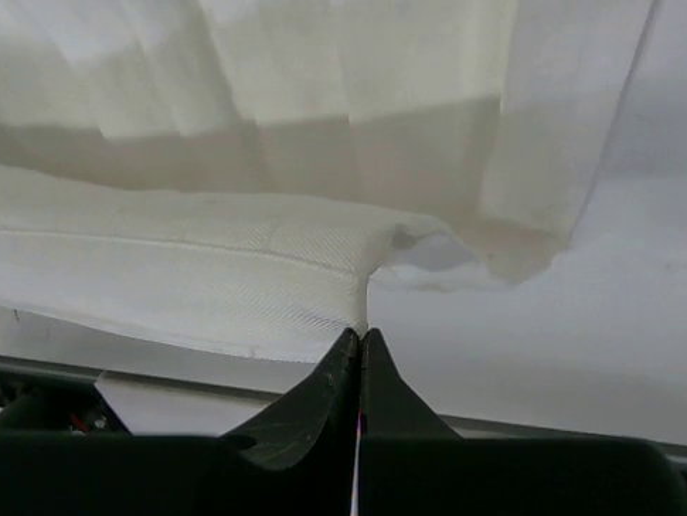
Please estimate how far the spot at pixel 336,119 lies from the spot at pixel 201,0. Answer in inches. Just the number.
3.2
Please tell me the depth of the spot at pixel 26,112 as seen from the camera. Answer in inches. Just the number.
14.0
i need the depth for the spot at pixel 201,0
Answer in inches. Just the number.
10.2
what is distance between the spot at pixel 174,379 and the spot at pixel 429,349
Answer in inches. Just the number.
9.8
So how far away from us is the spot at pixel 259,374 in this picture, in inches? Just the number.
16.4
